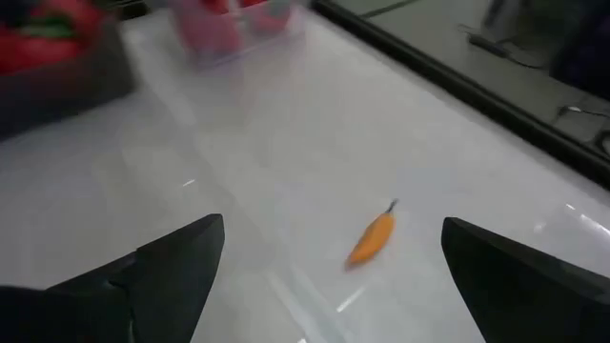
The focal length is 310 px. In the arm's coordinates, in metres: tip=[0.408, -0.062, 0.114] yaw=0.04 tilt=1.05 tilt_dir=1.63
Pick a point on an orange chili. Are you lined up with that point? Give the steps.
Orange chili: at (371, 236)
Where the gripper would land if lowered vertically: (327, 318)
Gap right in the image ≈ 0.036 m
Gap up in the image ≈ 0.059 m
Image right, in the arm's axes = (cos(yaw), sin(yaw)) = (cos(0.04), sin(0.04)) = (0.999, 0.040)
Image up, in the arm's axes = (-sin(yaw), cos(yaw)) = (-0.040, 0.999)
Move = gap right × image right + gap up × image up = 0.036 × (0.999, 0.040) + 0.059 × (-0.040, 0.999) = (0.034, 0.060) m
Target = tip + move = (0.408, -0.062) + (0.034, 0.060) = (0.442, -0.002) m
Length of the move = √(0.034² + 0.060²) = 0.069 m
Lined up (within 0.02 m)? 0.069 ≥ 0.02, so no
